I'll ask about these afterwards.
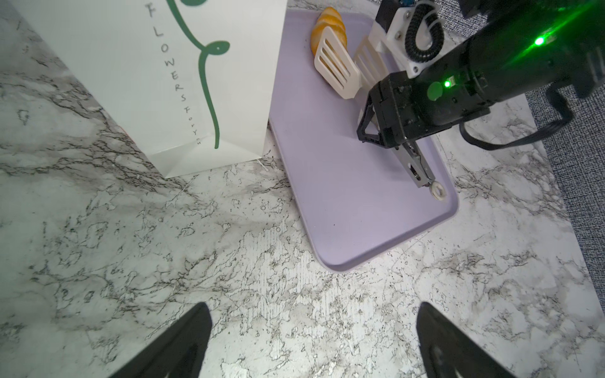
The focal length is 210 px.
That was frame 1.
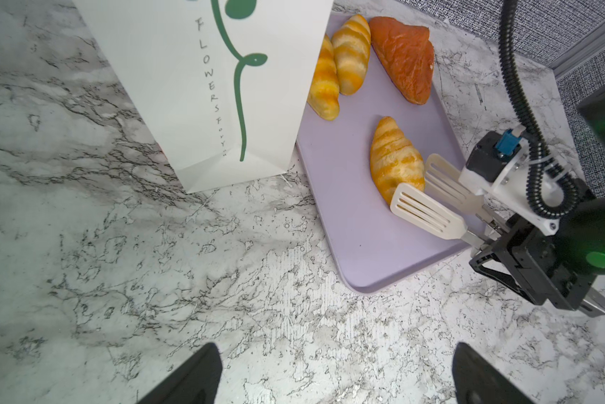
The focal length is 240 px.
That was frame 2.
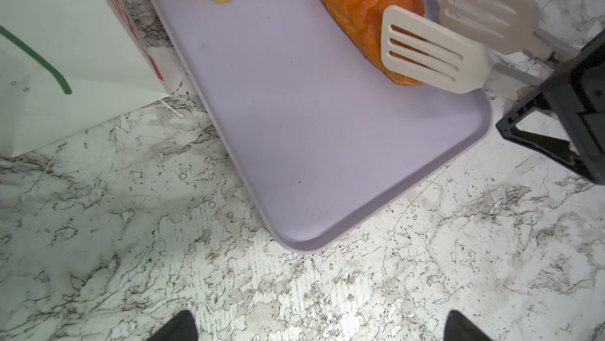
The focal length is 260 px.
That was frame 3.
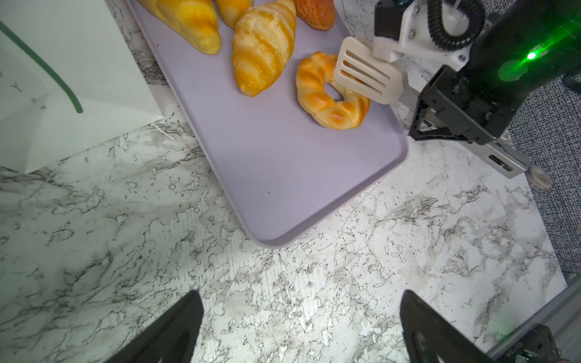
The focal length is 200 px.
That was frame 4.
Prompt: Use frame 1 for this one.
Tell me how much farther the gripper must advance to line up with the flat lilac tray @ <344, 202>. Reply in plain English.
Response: The approach depth from the fingertips to the flat lilac tray @ <344, 202> is about 19 centimetres.

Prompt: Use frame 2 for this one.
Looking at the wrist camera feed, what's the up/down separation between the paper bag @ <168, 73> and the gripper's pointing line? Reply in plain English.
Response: The end-effector-frame vertical offset from the gripper line to the paper bag @ <168, 73> comes out to 10 centimetres up.

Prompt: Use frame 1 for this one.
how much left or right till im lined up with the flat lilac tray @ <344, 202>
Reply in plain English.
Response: To be in line with the flat lilac tray @ <344, 202>, the fingertips should slide 5 centimetres to the right.

